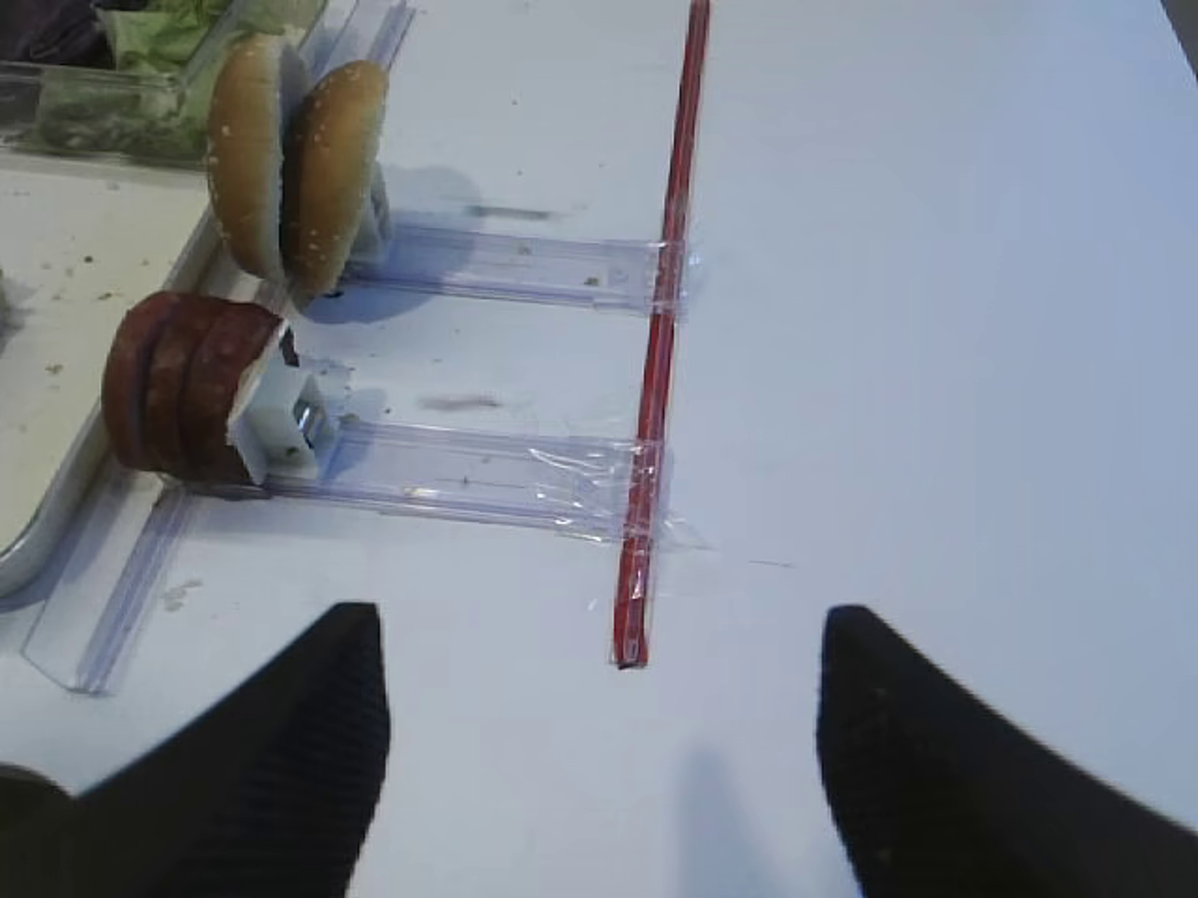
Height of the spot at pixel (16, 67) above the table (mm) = 38
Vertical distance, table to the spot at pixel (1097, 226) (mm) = 0
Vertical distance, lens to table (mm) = 284
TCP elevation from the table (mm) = 168
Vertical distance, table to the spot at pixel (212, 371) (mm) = 56
